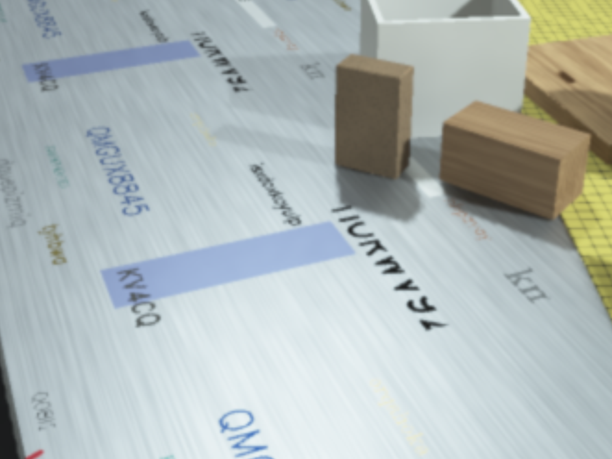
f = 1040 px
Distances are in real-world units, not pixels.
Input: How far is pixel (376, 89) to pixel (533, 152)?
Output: 8.9 centimeters
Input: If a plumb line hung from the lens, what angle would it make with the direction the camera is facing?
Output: 58°
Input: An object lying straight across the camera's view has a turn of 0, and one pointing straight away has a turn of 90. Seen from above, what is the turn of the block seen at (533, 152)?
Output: 38°
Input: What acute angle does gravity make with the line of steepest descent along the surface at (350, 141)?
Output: 0°
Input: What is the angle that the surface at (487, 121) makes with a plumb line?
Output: 90°
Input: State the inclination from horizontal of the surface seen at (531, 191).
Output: 90°
